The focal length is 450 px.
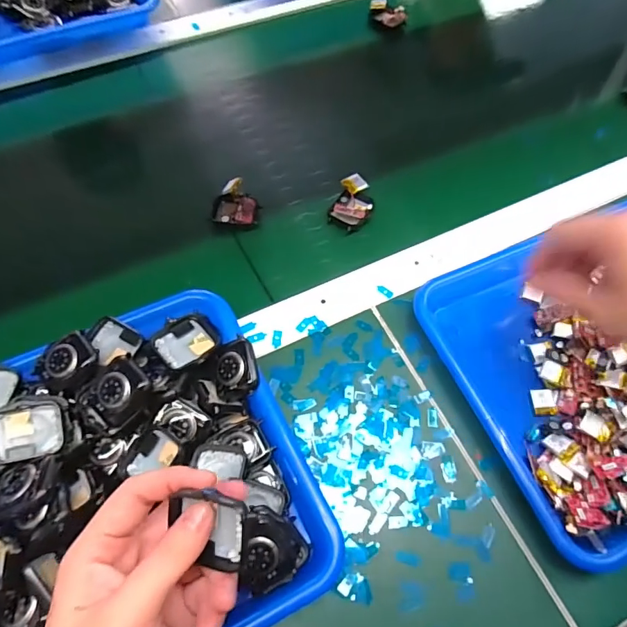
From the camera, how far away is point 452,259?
0.418m

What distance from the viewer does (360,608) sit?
28.6cm

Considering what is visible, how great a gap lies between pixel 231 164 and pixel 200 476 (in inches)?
14.37

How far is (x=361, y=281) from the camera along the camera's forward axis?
415 millimetres

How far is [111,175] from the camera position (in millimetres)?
1041

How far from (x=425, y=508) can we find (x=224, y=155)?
1.337 feet

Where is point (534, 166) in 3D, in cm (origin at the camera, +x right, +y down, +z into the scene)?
(24.6, -16.2, 49.6)

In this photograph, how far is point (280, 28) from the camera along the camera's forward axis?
0.640m

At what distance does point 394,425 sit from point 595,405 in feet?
0.530

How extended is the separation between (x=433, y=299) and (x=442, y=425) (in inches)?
4.19

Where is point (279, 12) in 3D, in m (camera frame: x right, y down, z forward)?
(-0.040, -0.386, 0.626)

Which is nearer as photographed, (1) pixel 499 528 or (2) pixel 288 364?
(1) pixel 499 528

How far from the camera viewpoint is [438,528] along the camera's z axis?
30.9 cm

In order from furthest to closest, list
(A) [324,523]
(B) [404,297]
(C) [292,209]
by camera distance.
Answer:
(C) [292,209] > (B) [404,297] > (A) [324,523]

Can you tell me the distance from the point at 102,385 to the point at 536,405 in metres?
0.327

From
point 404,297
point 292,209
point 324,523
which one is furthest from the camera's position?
point 292,209

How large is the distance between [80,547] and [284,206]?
13.56 inches

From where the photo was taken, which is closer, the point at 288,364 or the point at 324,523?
the point at 324,523

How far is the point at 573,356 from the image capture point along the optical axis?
1.177ft

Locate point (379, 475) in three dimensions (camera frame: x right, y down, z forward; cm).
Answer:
(5.1, 12.4, 32.7)

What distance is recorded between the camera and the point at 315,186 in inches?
18.71

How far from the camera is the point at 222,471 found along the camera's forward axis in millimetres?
301

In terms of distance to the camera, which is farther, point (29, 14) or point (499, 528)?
point (29, 14)
